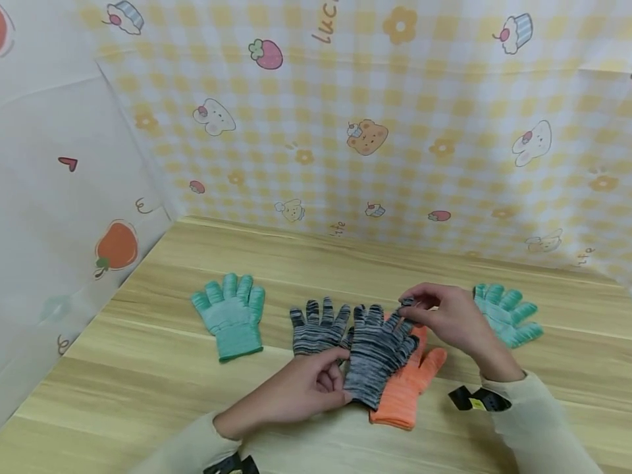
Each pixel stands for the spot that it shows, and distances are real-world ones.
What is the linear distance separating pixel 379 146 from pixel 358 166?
61mm

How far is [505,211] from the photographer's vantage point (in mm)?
531

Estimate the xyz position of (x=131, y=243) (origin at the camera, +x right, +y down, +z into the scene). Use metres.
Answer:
(-0.366, 0.014, 0.621)

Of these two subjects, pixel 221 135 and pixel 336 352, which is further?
pixel 221 135

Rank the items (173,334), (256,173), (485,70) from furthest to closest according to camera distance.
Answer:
(256,173) → (173,334) → (485,70)

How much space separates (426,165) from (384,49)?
0.647 feet

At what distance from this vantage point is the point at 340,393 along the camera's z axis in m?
0.395

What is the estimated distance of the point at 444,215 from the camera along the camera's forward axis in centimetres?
57.9

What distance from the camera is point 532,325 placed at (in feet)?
1.787

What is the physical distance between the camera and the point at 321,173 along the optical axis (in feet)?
1.900

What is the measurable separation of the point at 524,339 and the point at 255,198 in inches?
23.16

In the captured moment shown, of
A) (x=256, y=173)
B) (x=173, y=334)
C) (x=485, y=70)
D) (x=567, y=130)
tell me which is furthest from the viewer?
(x=256, y=173)

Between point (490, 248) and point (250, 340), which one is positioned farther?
point (490, 248)

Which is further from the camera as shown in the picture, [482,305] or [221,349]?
[482,305]

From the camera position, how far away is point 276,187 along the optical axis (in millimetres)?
624

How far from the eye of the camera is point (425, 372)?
0.482 m

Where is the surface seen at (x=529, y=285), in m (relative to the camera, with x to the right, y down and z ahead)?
(0.442, 0.111, 0.621)

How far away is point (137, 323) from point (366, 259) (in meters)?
0.451

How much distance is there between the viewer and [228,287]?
59.6 cm

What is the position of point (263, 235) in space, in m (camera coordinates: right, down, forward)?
(-0.120, -0.004, 0.705)

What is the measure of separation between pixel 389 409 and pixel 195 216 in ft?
1.953

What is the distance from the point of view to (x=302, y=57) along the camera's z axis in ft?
1.378

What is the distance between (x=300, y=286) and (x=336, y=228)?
17.5 cm
